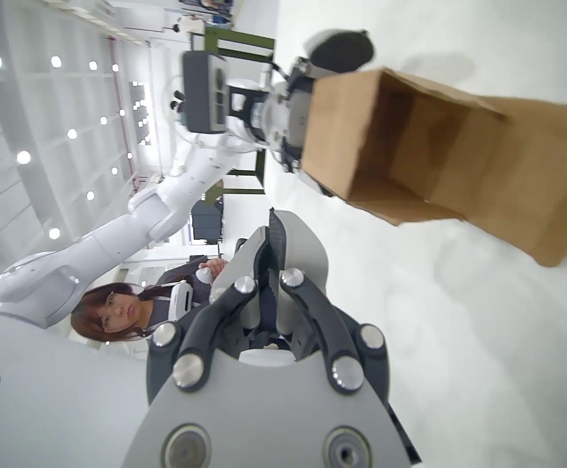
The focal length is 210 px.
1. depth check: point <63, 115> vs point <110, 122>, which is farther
point <110, 122>
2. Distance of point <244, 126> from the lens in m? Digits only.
0.3
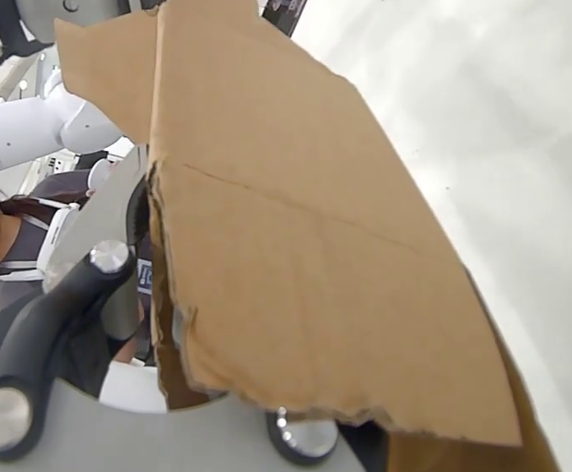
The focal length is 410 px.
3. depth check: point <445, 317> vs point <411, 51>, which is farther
point <411, 51>
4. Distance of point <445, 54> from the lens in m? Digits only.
0.3
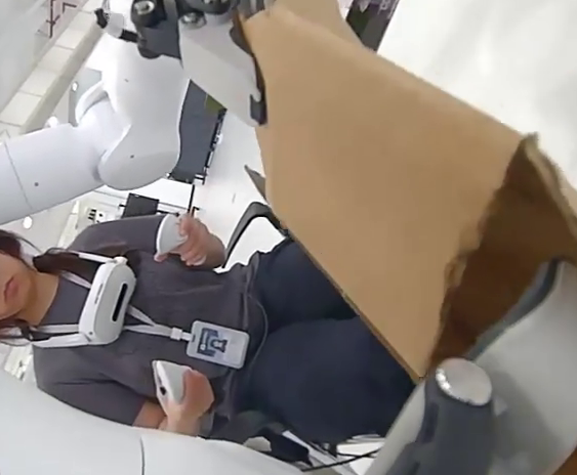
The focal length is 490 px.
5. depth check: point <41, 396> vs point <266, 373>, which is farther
point <266, 373>
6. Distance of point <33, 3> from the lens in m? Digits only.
6.0
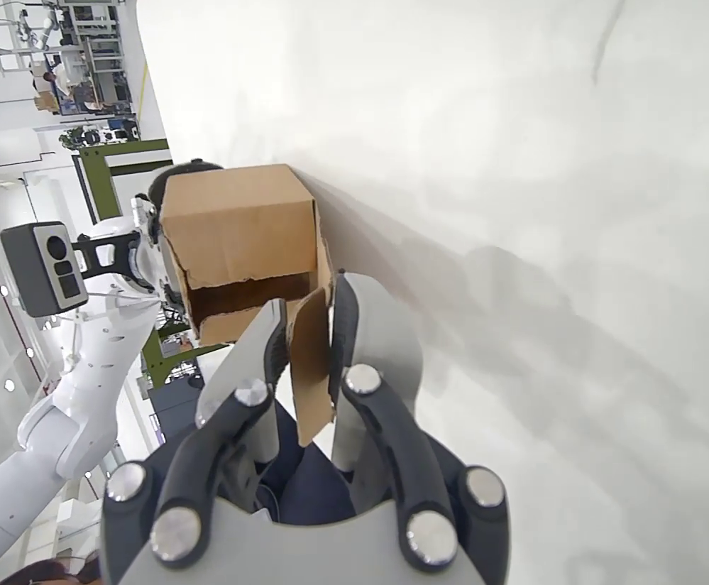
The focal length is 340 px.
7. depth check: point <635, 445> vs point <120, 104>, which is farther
point <120, 104>
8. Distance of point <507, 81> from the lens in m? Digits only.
0.1
